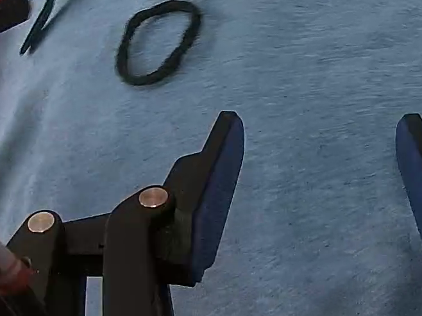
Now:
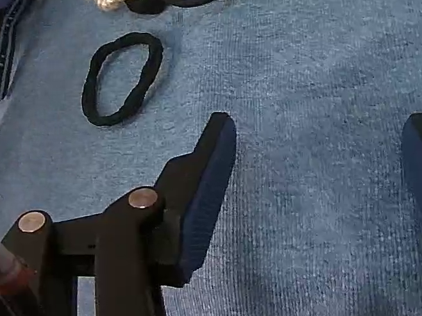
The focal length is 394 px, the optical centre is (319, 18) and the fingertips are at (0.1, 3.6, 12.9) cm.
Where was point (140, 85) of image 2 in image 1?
[178, 49]
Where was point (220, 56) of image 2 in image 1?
[260, 22]
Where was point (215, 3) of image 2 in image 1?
out of view
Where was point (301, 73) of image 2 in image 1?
[336, 37]
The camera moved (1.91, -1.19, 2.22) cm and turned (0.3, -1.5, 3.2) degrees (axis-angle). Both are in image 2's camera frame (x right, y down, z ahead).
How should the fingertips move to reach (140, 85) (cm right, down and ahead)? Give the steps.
In image 1: (178, 49)
Lens distortion: too large to triangulate
Estimated depth ≈ 17.0 cm
Right of the camera ≈ -8.4 cm
Down from the camera ≈ 3.2 cm
From the fingertips = (right, down, depth) - fingertips = (-8.4, 3.2, 17.0) - (0.1, 3.6, 12.9) = (-8.5, -0.4, 4.1) cm
Is that point where the fingertips would close? no
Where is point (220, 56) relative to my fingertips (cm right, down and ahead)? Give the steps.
In image 1: (260, 22)
Lens distortion: small
With the camera's turn undone = (260, 22) rotated by (-0.3, 1.5, -3.2) degrees = (271, 27)
Shift in x = 271 - 220 = 51 px
Pixels from centre = 271 - 319 = -48 px
Depth = (focal length * move right - pixels from centre * move ahead) / shift = (394 * 1.91 - (-48) * 2.22) / 51 = (752.54 - (-106.56)) / 51 = 859.1 / 51 = 16.8 cm
Right of the camera = (x - centre x) * depth / focal length = (220 - 319) * 16.8 / 394 = -4.2 cm
Down from the camera = (y - centre y) * depth / focal length = (56 - 18) * 16.8 / 394 = 1.6 cm
From the fingertips = (right, down, depth) - fingertips = (-4.2, 1.6, 16.8) - (0.1, 3.6, 12.9) = (-4.3, -2.0, 3.9) cm
Is that point where the fingertips would close? no
